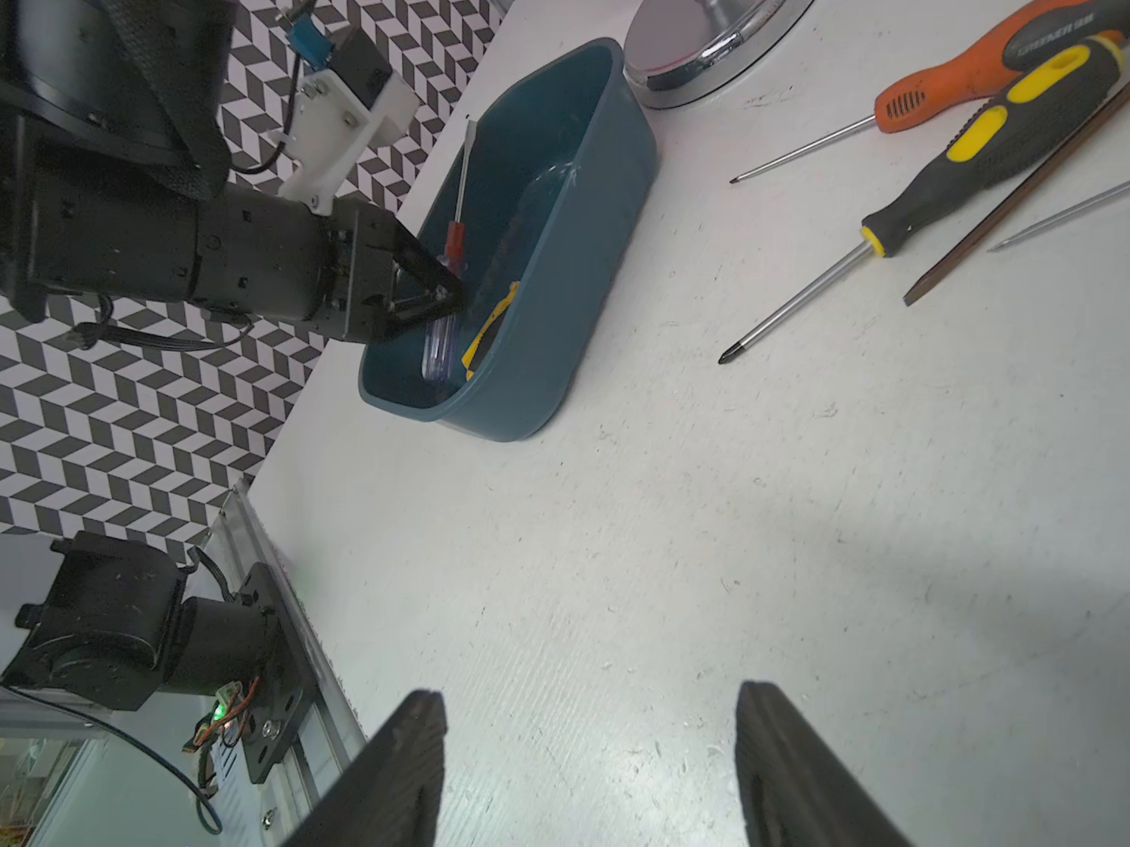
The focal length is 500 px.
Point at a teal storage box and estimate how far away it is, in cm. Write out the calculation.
Position in the image: (588, 198)
Opposite edges: (446, 425), (600, 38)
Span in pixels = sqrt((600 - 446)^2 + (425 - 38)^2) = 417 px
Real span: about 23.1 cm
Distance = focal length * real span / span in pixels = 500 * 23.1 / 417 = 27.7 cm
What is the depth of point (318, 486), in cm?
44.3
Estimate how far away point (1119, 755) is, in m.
0.118
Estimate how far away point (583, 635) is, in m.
0.222
